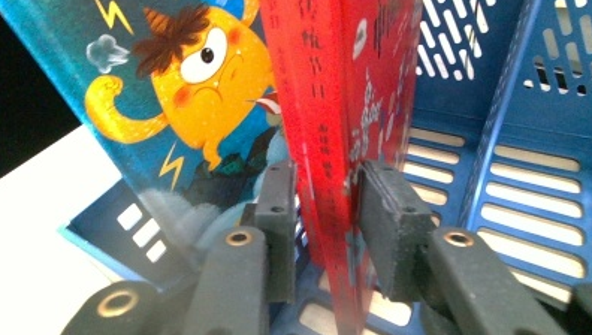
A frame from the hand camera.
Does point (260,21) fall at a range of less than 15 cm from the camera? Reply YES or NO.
NO
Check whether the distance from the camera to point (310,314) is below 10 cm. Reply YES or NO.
NO
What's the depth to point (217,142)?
20.3 cm
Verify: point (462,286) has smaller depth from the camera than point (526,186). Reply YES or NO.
YES
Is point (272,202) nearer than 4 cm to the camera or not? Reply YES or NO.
NO
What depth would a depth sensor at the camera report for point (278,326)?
19.0 cm
